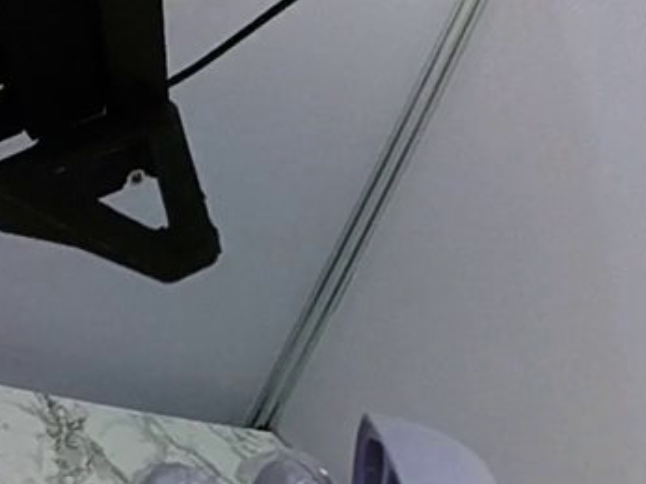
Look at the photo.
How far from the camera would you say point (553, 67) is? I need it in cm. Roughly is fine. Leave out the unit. 82
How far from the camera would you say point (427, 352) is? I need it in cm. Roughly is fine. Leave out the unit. 82
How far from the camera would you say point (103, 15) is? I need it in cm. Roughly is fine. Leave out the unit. 16
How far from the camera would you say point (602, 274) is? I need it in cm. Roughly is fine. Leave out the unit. 68
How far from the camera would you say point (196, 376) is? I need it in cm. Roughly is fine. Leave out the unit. 88
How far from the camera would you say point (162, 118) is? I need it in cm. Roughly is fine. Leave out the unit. 18
